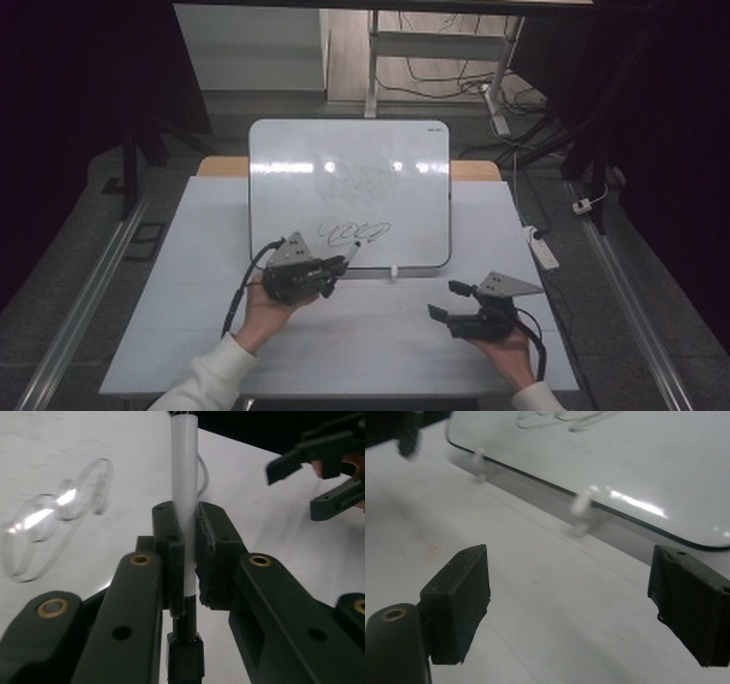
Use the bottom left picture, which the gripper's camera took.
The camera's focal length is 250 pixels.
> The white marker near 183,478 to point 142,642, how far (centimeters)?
7.2 centimeters
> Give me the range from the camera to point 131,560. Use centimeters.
8.0 centimeters
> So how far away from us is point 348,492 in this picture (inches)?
8.6 inches
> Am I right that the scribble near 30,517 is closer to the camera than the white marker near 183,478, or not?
no
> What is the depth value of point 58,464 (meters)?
0.194 meters
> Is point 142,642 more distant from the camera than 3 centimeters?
yes
